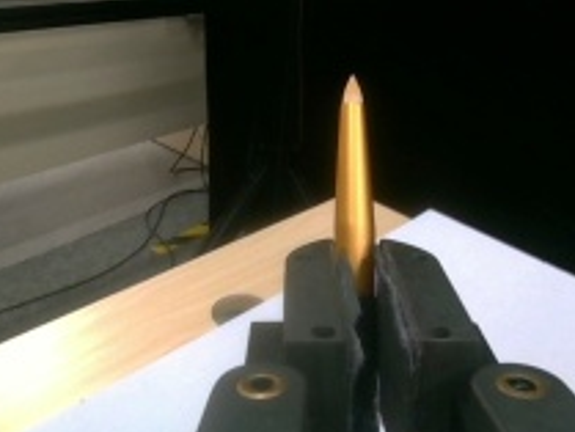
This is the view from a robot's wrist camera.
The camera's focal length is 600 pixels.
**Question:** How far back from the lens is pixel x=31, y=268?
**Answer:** 65.6 in

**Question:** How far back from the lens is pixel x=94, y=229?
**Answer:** 74.1 in

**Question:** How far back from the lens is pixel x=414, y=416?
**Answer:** 3.0 in

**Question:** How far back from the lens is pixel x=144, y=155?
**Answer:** 84.5 in

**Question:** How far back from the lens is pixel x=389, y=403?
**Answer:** 3.4 in

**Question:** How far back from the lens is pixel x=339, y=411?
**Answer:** 3.1 in

